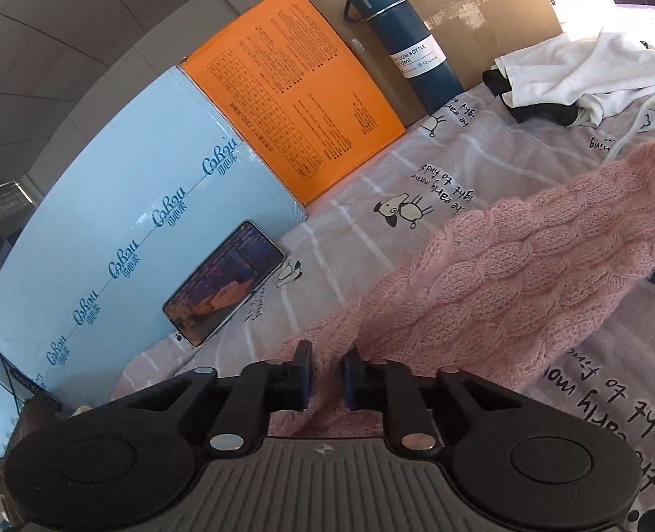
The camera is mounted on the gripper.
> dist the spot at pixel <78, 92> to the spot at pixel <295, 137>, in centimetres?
My estimate is 403.8 cm.
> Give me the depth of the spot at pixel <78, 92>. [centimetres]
I'd estimate 257.5 cm.
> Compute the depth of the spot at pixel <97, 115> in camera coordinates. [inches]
116.1 in from the camera.
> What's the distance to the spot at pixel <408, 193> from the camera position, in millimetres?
About 283 mm from the camera.
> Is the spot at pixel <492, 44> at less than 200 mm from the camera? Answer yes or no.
no
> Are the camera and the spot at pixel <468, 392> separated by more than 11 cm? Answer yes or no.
no
